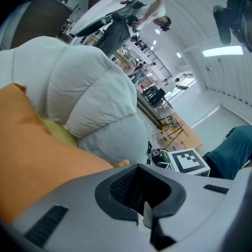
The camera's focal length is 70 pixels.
Question: Which is closer to where the photo was taken from, the spot at pixel (194, 122) or the spot at pixel (95, 151)?
Answer: spot at pixel (95, 151)

Question: Give me the depth of the spot at pixel (78, 134). (in metres)
Answer: 0.329

Question: How far from the camera would you say the spot at pixel (126, 143) is, in metres?
Answer: 0.295

Question: distance from camera to the spot at pixel (100, 151), in metres?
Answer: 0.284

Question: The spot at pixel (71, 91) — depth, in metres?
Answer: 0.259

Question: The spot at pixel (138, 103) — depth, in metres?
Answer: 2.417

Question: how far between the spot at pixel (126, 143) and the spot at pixel (194, 122)
(in metres)
Answer: 2.831

